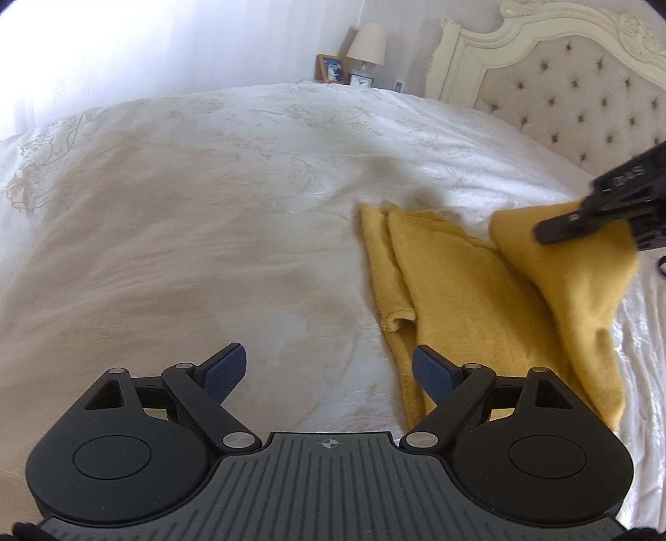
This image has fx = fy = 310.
From this vantage point, how far off is the point at (271, 249)? Report lengths in centimetres. Number only.
23.1
The point at (428, 279) — depth? Report lengths in centimetres. Number only.
23.8
What's the depth to the point at (74, 383)? Report lengths in centimetres. Number only.
11.9
